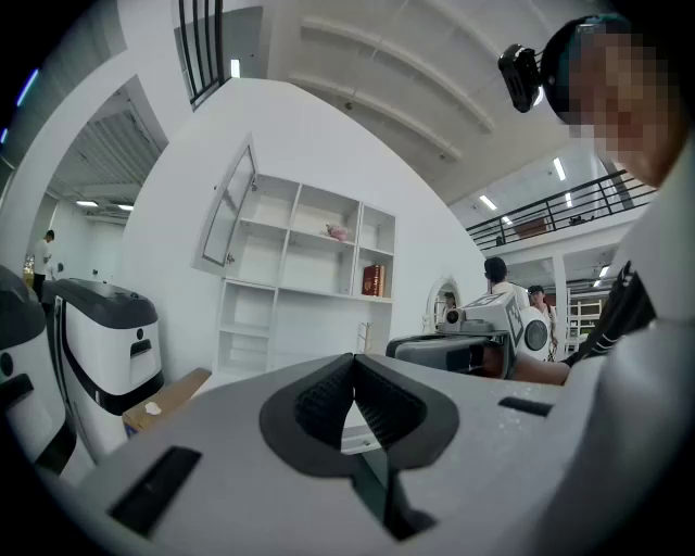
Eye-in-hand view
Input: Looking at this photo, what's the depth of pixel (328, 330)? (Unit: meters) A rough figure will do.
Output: 1.08 m
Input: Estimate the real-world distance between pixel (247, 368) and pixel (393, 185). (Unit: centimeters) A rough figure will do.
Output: 192 cm
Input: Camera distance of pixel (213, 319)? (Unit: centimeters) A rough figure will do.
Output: 81 cm
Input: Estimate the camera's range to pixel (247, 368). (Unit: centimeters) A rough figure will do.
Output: 78 cm
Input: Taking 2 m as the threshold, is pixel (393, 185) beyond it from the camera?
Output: No
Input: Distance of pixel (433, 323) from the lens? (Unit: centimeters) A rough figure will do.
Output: 138 cm
